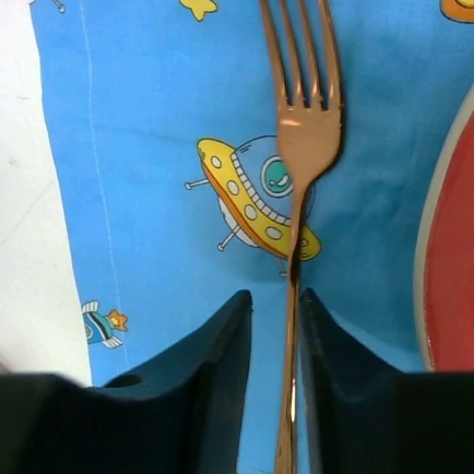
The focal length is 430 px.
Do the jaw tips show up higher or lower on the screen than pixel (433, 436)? higher
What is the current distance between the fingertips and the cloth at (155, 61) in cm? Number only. 9.2
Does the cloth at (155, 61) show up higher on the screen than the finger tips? yes
